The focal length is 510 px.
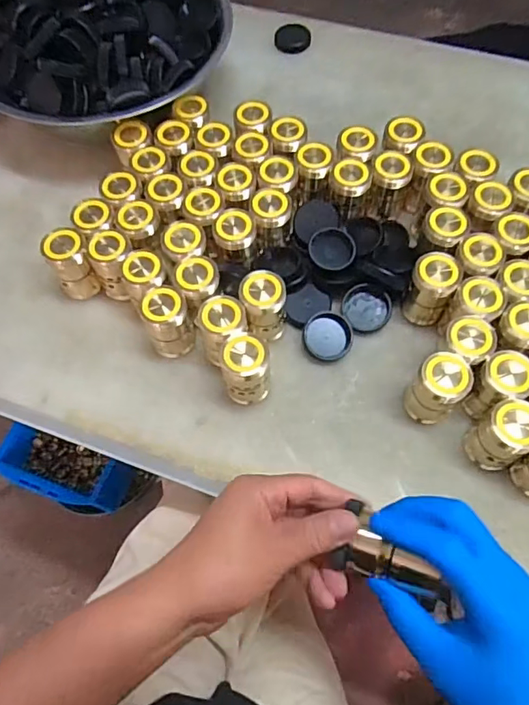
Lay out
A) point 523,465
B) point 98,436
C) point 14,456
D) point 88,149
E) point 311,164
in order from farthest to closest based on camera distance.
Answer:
point 14,456 > point 88,149 > point 311,164 > point 98,436 > point 523,465

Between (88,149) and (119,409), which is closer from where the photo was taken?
(119,409)

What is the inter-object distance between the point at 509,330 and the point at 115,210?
1.156 feet

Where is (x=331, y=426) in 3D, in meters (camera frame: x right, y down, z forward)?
(0.056, 0.062, 0.428)

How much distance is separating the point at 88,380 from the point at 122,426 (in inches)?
1.98

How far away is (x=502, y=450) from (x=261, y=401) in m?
0.19

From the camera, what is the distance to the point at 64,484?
3.429 feet

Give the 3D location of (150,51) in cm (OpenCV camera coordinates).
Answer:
(-11.1, -29.2, 49.6)

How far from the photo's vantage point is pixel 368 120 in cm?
57.7

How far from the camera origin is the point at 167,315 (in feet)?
1.38

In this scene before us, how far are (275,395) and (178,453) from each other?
9.6 centimetres

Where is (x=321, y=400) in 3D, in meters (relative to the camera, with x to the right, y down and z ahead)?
(0.049, 0.041, 0.440)

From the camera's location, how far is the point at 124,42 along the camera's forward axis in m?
0.49

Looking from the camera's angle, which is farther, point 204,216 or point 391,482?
point 204,216

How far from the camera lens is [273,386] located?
0.45 m

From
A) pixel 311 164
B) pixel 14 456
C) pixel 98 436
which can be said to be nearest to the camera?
pixel 98 436

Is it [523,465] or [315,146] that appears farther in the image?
[315,146]

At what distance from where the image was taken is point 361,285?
46.2cm

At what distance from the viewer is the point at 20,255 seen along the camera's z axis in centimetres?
51.0

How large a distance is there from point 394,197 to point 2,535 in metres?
1.08

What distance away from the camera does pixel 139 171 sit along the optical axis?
1.592 ft

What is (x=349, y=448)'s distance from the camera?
42.2 cm

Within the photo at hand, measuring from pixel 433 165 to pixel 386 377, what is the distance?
203mm
